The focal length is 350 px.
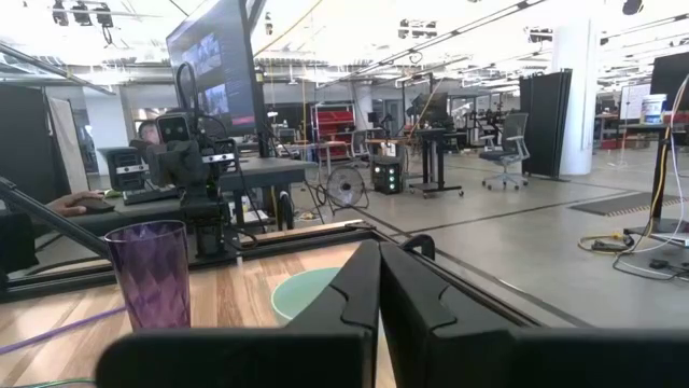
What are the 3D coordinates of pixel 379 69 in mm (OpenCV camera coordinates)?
(572, -2083, 5768)

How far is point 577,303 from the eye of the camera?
2084 mm

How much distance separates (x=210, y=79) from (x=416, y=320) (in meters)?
1.24

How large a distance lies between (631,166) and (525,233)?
396.1 centimetres

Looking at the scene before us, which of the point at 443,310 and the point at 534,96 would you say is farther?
the point at 534,96

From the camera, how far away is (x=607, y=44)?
18.178 ft

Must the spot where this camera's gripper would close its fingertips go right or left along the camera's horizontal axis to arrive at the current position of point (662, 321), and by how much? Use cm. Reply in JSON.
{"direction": "right", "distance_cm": 169.5}

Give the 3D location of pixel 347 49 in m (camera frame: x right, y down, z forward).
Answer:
(0.037, -2.356, 5.606)

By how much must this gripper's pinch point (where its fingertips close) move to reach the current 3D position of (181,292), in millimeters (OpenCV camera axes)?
(-216, 103, 327)

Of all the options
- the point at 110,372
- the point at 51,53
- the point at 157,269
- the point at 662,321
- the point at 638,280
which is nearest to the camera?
the point at 110,372

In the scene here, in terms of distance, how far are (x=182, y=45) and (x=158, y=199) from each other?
1.944 ft

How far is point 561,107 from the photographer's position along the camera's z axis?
200.45 inches

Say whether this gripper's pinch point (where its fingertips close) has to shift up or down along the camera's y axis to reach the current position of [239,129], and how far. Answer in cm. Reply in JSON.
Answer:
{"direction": "up", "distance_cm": 21.9}

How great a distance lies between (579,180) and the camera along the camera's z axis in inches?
205.98

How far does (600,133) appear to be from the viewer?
241.41 inches

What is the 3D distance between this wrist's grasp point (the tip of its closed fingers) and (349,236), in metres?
0.72

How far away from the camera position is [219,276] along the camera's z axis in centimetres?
66.6

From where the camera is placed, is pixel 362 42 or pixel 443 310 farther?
pixel 362 42

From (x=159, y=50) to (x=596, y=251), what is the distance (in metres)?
6.13

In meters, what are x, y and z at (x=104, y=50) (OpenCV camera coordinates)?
(-3.560, -2.156, 5.125)

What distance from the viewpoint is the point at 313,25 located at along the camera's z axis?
17.758 ft

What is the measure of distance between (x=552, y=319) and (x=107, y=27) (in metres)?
6.36

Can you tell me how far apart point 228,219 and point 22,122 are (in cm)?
401.9

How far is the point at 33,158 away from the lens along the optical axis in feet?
11.36

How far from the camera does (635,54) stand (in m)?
5.42

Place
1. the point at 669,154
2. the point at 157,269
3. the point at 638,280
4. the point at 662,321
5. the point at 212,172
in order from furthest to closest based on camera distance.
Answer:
the point at 669,154
the point at 638,280
the point at 662,321
the point at 212,172
the point at 157,269
